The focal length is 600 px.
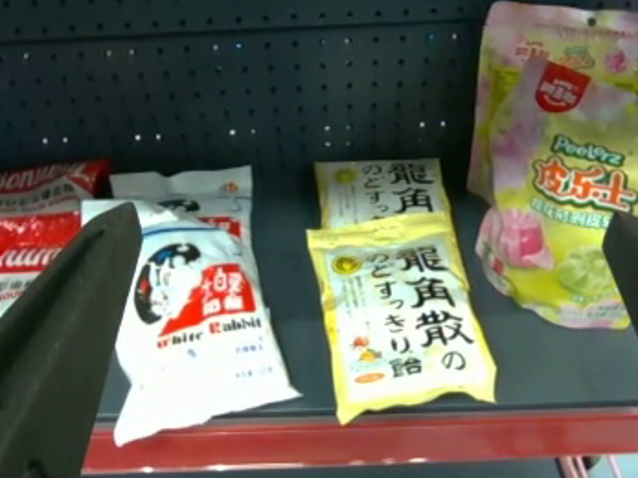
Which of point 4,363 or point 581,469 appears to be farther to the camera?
point 581,469

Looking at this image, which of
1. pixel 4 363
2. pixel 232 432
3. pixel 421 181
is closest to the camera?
pixel 4 363

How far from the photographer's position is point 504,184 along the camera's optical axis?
428 millimetres

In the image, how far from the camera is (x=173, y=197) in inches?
20.26

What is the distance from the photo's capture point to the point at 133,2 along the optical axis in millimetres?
443

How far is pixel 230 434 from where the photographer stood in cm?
38.6

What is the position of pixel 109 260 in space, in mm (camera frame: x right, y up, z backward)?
(-37, -4, -109)

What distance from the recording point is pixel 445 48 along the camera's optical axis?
1.555 ft

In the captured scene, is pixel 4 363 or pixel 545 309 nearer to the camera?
pixel 4 363

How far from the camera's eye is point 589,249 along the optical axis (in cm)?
40.5

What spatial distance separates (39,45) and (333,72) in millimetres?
225

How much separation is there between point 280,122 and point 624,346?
323mm

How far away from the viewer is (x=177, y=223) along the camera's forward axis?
1.433ft

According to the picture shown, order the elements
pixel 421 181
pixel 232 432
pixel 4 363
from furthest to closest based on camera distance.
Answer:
pixel 421 181, pixel 232 432, pixel 4 363

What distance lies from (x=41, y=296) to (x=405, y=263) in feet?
1.25

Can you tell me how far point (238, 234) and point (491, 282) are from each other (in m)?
0.20

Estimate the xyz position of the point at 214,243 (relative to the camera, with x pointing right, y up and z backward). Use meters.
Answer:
(-0.074, -0.003, -0.428)

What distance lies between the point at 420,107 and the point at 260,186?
6.13 inches

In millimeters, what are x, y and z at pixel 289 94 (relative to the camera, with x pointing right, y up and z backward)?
(-24, 118, -500)

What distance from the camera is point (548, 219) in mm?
410

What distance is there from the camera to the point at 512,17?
16.87 inches

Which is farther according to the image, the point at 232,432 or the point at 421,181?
the point at 421,181

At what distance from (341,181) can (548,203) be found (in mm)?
186
